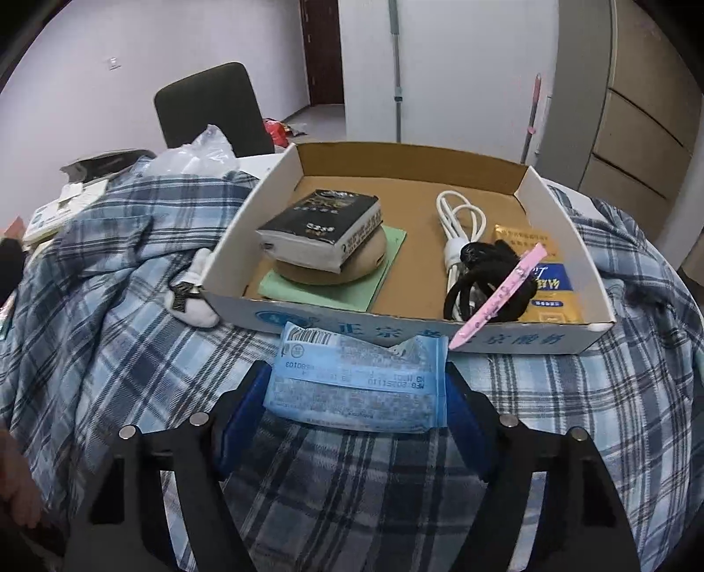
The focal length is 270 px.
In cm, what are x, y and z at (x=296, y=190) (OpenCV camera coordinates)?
(-5.2, -10.0, 24.4)

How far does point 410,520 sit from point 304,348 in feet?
0.31

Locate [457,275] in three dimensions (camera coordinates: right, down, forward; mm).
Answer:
(67, -11, 160)

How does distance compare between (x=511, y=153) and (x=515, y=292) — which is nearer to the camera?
(x=515, y=292)

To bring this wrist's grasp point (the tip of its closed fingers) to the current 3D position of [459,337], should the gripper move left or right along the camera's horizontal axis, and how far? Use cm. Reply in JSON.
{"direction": "right", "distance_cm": 4.3}

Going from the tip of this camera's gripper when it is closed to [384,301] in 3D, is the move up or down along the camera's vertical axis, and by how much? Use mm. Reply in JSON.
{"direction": "up", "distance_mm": 32}

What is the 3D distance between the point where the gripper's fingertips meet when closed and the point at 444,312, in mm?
59

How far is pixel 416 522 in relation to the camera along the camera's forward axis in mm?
89

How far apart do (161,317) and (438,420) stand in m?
0.19

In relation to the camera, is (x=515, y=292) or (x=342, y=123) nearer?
(x=515, y=292)

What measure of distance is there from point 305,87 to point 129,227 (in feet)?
13.14

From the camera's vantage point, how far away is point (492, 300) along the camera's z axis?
0.357ft

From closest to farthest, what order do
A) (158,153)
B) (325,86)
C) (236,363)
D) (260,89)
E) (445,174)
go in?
(236,363)
(445,174)
(158,153)
(260,89)
(325,86)

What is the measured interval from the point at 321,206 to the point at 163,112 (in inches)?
37.38

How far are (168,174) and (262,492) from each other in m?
0.31

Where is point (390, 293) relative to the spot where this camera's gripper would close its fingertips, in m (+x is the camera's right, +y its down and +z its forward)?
(0.024, -0.037, 0.039)

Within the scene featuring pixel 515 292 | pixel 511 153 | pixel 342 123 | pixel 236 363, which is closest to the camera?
pixel 515 292

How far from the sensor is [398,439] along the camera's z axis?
116 mm

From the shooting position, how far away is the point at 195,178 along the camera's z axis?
0.22m

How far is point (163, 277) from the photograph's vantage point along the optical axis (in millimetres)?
188

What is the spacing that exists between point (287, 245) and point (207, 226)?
0.12 metres

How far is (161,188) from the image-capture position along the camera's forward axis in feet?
0.67

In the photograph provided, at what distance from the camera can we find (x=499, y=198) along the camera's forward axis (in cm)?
23.0

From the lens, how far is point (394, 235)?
7.83 inches

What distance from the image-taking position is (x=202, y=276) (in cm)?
13.1

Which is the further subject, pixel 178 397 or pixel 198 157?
pixel 198 157

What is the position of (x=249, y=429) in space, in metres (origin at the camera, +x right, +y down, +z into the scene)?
(-0.037, 0.049, 0.085)
